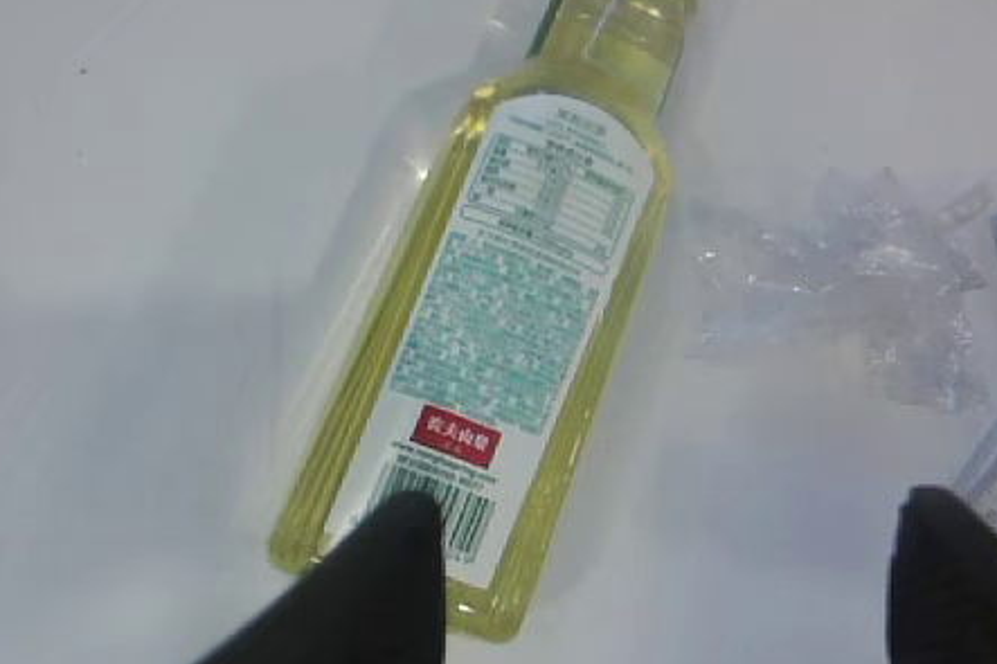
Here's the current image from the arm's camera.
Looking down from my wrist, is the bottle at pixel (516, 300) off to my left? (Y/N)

Y

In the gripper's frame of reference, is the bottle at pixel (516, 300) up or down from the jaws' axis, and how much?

down by 2.2 centimeters

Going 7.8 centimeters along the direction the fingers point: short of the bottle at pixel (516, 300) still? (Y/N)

Y

